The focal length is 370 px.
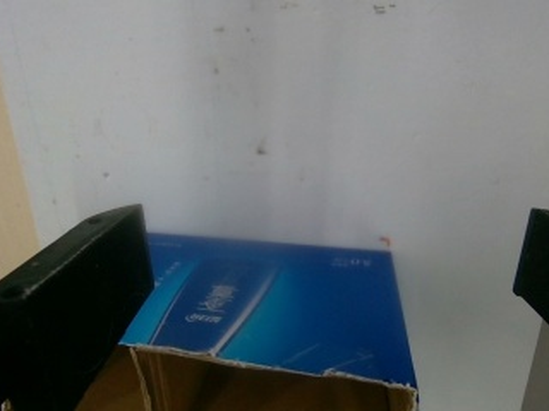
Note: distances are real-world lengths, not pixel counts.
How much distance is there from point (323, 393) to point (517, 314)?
0.630ft

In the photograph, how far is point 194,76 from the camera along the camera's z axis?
0.319 meters

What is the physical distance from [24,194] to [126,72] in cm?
18.5

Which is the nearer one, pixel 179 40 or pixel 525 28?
pixel 525 28

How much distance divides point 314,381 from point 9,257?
0.375 metres

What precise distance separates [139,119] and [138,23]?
79 mm

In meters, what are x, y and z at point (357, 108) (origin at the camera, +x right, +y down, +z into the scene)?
(0.068, -0.079, 0.300)

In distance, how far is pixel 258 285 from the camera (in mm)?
273

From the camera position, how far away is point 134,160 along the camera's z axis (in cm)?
35.5

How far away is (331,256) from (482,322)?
0.524 feet

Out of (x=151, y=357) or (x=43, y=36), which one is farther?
(x=43, y=36)

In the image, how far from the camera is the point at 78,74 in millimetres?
340

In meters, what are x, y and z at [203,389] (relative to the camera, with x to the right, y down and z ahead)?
(-0.057, 0.148, 0.301)

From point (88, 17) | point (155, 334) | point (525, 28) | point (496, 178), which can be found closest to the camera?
point (155, 334)

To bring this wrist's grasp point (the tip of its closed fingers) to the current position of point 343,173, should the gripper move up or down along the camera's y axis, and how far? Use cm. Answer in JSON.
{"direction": "up", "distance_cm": 3.5}

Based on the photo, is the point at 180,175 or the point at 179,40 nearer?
the point at 179,40

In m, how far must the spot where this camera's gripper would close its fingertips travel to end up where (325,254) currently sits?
0.215

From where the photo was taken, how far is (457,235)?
0.315 m

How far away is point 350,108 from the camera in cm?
30.1

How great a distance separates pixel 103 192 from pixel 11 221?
0.457 feet

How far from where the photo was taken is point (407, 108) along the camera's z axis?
11.50 inches

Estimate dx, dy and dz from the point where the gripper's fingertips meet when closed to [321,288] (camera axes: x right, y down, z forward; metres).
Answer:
(0.018, 0.052, 0.155)

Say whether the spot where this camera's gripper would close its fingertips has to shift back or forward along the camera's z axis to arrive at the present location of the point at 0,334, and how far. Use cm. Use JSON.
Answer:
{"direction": "back", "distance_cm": 5.0}

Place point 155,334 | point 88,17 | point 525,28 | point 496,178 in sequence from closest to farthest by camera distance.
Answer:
point 155,334 → point 525,28 → point 496,178 → point 88,17

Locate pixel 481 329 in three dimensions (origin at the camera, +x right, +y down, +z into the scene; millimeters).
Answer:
(194, 117, 337)

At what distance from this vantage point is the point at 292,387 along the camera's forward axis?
0.302 metres

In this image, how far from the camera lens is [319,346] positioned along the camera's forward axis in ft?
0.678
